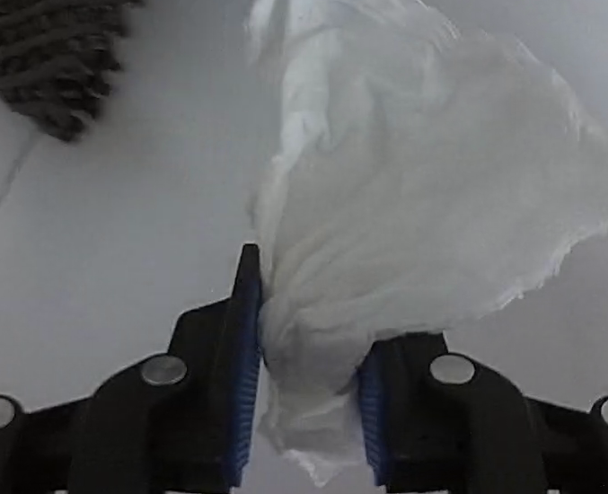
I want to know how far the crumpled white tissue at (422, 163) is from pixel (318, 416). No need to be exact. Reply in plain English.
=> Measured point to point, the crumpled white tissue at (422, 163) and pixel (318, 416) are 5 cm apart.
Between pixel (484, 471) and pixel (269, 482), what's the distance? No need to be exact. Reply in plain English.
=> The straight-line distance between pixel (484, 471) and pixel (269, 482) is 12 cm.
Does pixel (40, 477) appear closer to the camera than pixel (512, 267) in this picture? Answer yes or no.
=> Yes
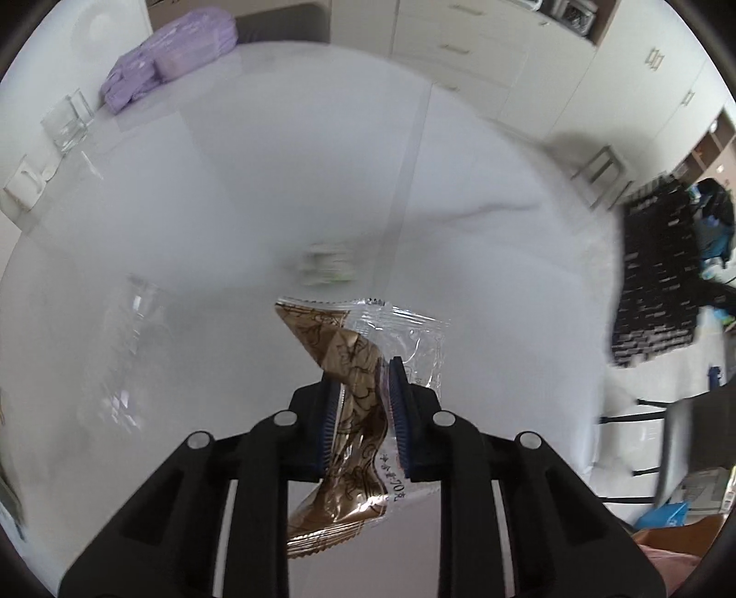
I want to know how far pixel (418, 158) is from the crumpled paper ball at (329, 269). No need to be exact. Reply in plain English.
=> Measured point to point, pixel (418, 158) and the crumpled paper ball at (329, 269) are 17 cm apart.
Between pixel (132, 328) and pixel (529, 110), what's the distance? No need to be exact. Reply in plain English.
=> The straight-line distance between pixel (132, 328) and pixel (529, 110) is 219 cm.
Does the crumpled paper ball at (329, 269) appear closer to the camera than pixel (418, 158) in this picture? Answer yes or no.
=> Yes
